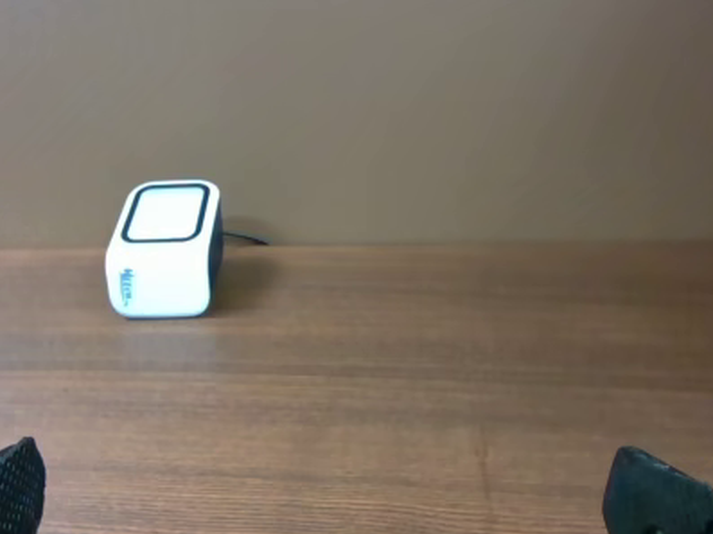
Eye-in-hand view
What is the remaining forward travel for the fingers to reach the white barcode scanner?
38.0 centimetres
State whether the white barcode scanner appears left or right of the gripper.
Left
